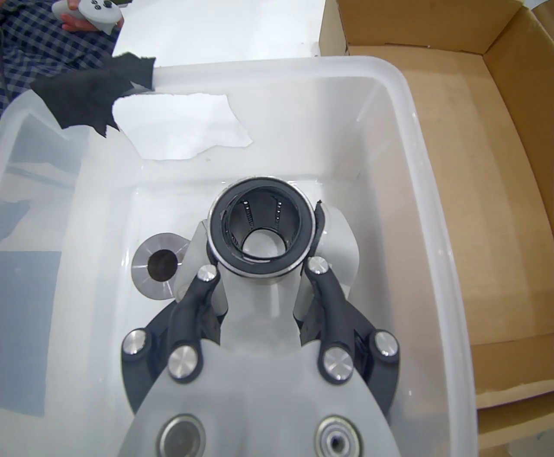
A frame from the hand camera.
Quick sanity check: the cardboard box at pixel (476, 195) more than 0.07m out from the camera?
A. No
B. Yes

B

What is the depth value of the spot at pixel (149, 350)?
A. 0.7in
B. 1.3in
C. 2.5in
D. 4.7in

C

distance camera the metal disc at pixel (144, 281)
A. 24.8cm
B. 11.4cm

B

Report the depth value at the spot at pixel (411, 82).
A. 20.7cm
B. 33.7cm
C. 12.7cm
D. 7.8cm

A

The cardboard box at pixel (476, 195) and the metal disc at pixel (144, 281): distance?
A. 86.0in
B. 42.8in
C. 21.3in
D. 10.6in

D

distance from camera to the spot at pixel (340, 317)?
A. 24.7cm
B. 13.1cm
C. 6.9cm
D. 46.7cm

C

